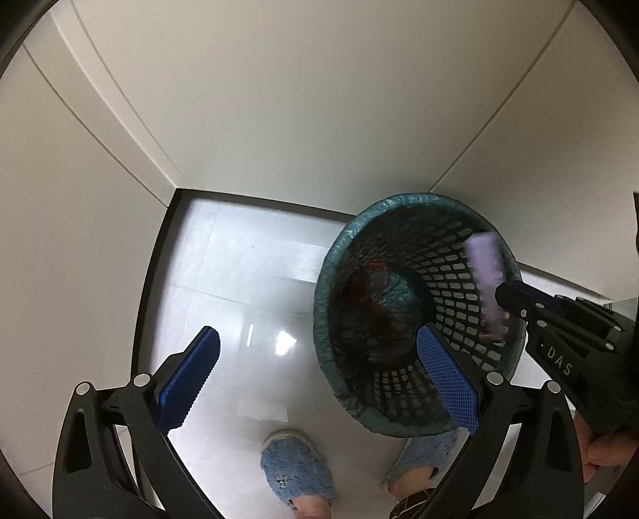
(1) Say the depth of the point at x=369, y=270. In inches, please.
Solution: 17.6
(2) What distance is the point at x=313, y=454 from the camera at in inches?
Solution: 15.0
(3) What's the camera's distance to the point at x=233, y=430 in inches?
Solution: 16.3
(4) What's the distance from my viewpoint to the point at x=380, y=370 in inches?
Solution: 15.8
(5) What's the camera's distance to the point at x=170, y=174 in inches?
Solution: 14.1
(6) How far is the point at x=468, y=330 away from the point at x=170, y=174 in inches?
Solution: 22.2
